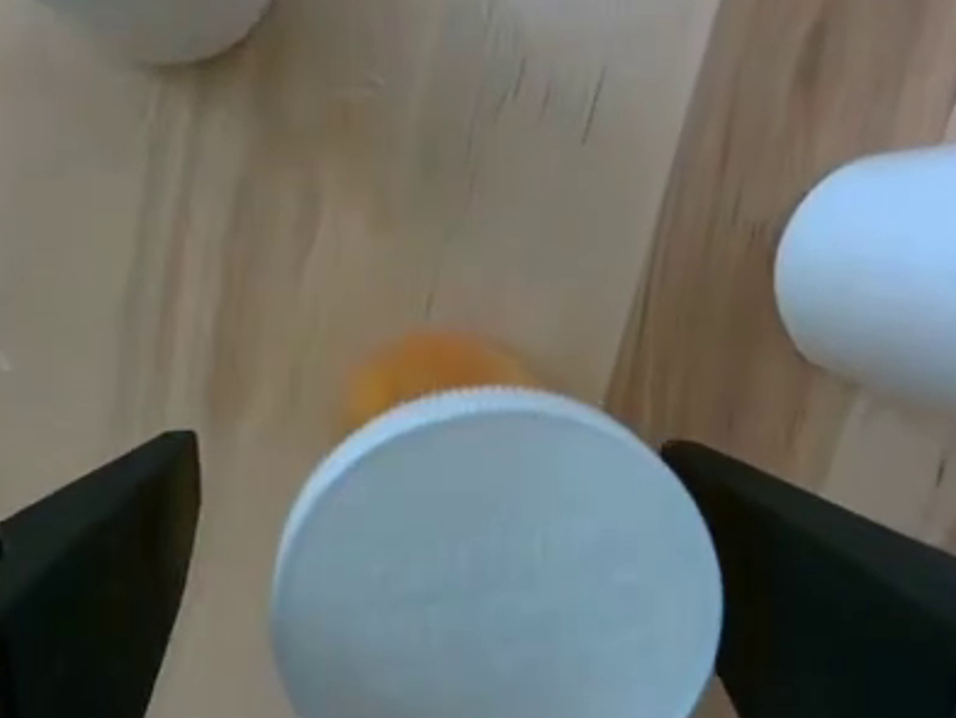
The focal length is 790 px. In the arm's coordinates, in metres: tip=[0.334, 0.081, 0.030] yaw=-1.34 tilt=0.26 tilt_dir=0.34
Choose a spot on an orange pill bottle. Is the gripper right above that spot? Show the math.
Orange pill bottle: at (492, 568)
Where the gripper would land: (443, 479)
Offset right in the picture ≈ 0.002 m
Offset up in the picture ≈ 0.001 m
Picture right, in the arm's axes = (cos(yaw), sin(yaw)) = (cos(-1.34), sin(-1.34)) = (0.229, -0.973)
Picture up, in the arm's axes = (-sin(yaw), cos(yaw)) = (0.973, 0.229)
Move = offset right × picture right + offset up × picture up = 0.002 × (0.229, -0.973) + 0.001 × (0.973, 0.229) = (0.001, -0.002) m
New position = tip + move = (0.334, 0.081) + (0.001, -0.002) = (0.335, 0.079) m
Distance to move = √(0.001² + (-0.002)²) = 0.002 m
Lined up (within 0.02 m)? 0.002 < 0.02, so yes
